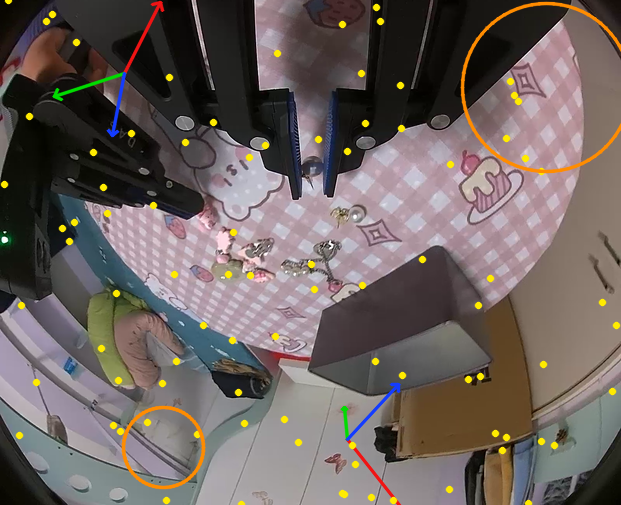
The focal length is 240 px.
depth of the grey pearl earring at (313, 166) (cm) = 12.1
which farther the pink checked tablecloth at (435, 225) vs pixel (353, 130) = pink checked tablecloth at (435, 225)
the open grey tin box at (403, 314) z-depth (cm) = 15.0
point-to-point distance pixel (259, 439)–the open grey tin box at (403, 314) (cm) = 153.8
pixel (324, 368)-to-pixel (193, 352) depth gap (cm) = 121.6
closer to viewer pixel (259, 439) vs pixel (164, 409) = pixel (259, 439)
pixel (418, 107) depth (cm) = 6.5
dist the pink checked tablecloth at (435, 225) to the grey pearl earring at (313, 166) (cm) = 9.7
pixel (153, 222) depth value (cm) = 22.3
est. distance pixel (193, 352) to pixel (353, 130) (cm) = 179.4
